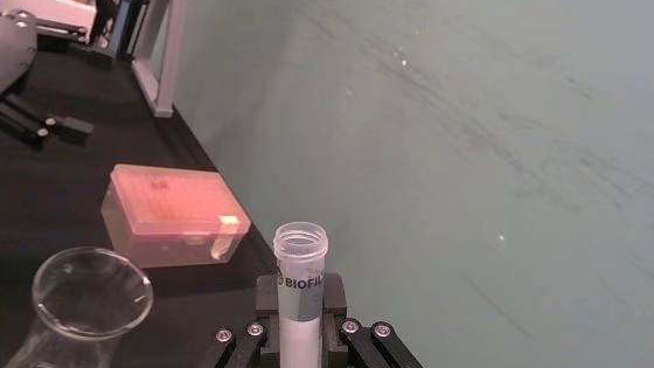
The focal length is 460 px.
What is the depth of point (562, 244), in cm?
60.6
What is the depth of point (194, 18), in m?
1.394
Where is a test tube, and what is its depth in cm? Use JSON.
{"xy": [299, 243], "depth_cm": 14.4}
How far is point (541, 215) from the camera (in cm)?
62.9
